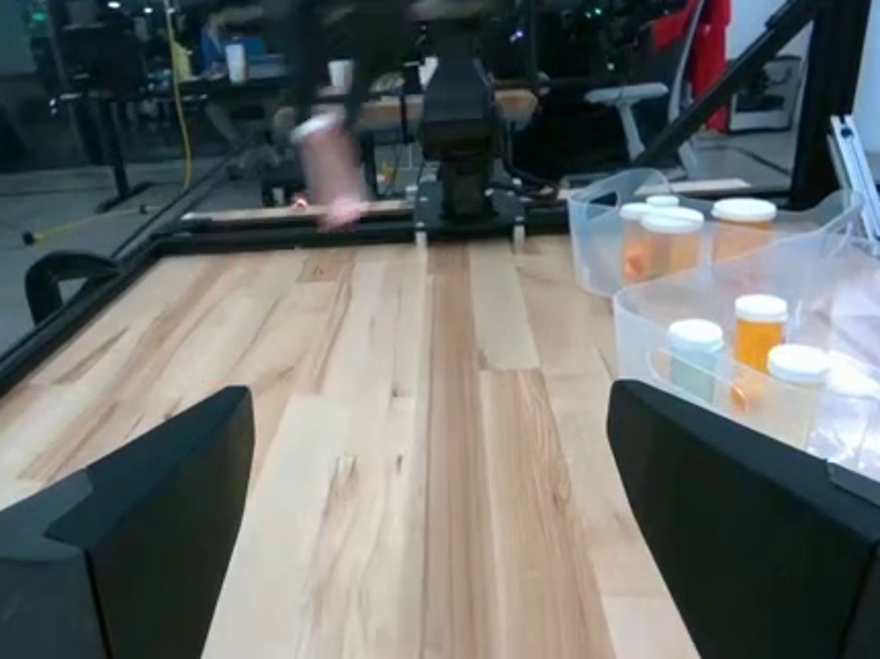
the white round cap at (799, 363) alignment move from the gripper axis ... right 20 centimeters, then down 8 centimeters
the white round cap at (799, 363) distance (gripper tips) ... 29 centimeters
